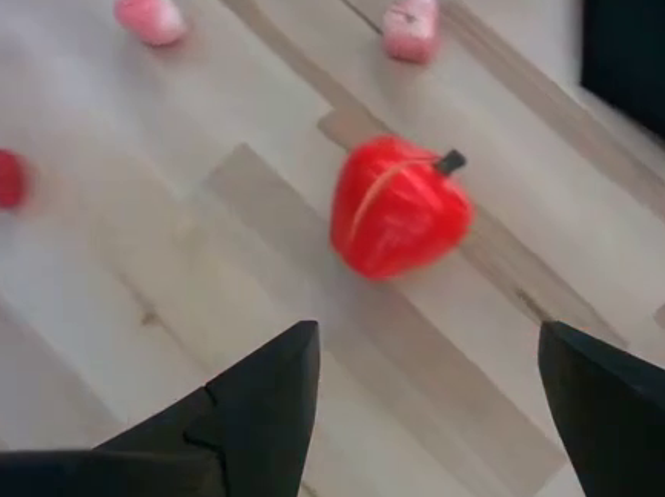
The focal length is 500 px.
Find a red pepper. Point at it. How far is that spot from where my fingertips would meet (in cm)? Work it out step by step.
Where the fingertips would meet: at (444, 343), depth ~ 10.9 cm
Red pepper: at (403, 210), depth ~ 19.4 cm
Forward = object depth - fingertip depth = 19.4 - 10.9 = 8.5 cm
Right of the fingertips ~ -0.8 cm
Down from the fingertips ~ -3.6 cm
Straight-line distance = sqrt(forward**2 + right**2 + down**2) = sqrt(8.5**2 + (-0.8)**2 + (-3.6)**2) = 9.3 cm
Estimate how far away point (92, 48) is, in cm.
25.6
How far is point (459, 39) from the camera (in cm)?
25.6
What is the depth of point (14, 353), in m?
0.236
